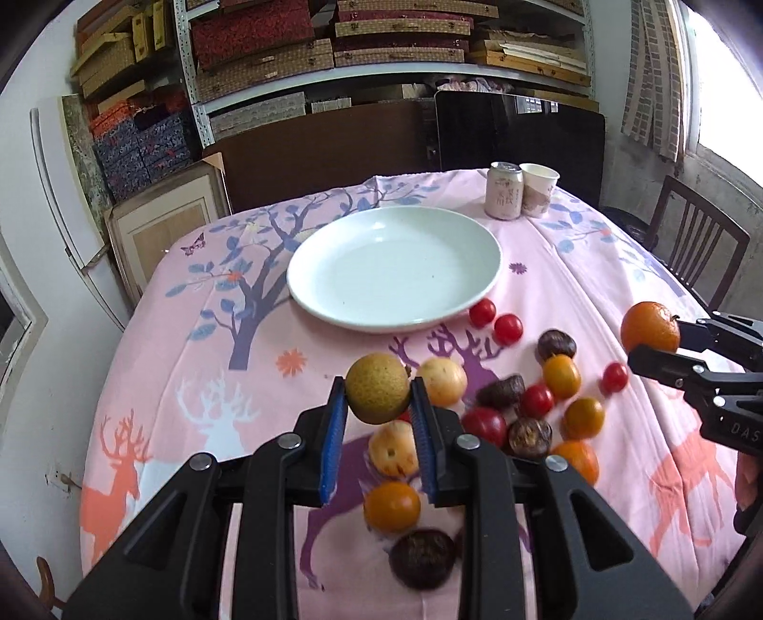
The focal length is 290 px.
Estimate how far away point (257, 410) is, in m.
0.243
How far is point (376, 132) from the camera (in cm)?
98.7
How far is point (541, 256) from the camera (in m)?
0.365
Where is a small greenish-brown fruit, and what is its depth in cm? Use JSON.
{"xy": [377, 388], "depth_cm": 10.7}
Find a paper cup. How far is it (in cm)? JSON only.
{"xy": [541, 179], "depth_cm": 38.9}
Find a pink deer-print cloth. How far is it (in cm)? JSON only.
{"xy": [218, 365], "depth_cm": 28.3}
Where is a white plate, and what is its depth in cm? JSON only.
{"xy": [385, 270], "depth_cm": 36.3}
